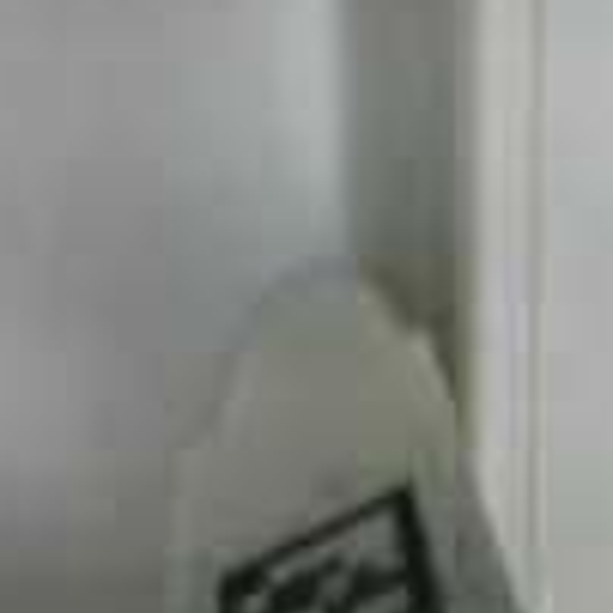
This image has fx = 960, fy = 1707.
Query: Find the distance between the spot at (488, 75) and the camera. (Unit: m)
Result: Around 0.115 m.
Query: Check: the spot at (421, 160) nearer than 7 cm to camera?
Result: no
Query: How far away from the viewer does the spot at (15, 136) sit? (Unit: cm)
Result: Somewhere near 14.1 cm.
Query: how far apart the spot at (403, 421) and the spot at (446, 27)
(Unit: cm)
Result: Approximately 4.7 cm.
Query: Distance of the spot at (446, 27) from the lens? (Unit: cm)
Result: Maybe 13.9 cm.
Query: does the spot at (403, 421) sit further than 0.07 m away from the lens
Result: yes
